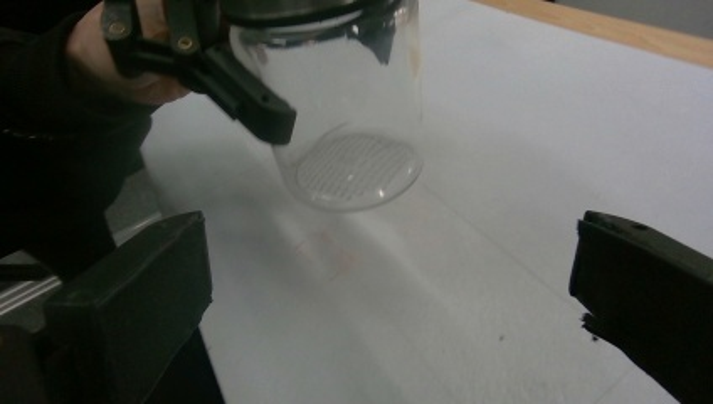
Of the two, the surface at <239, 170> and the surface at <59, 91>, which one is farther back?

the surface at <239, 170>

Please give distance of the surface at <59, 91> from the surface at <157, 325>.

22.7 cm

what is distance between the surface at <315, 303> and the surface at <542, 150>

22.9 cm

please estimate depth for the surface at <157, 325>

6.7 cm

If I'm looking through this camera, how far away is the surface at <594, 359>?

20.0 cm

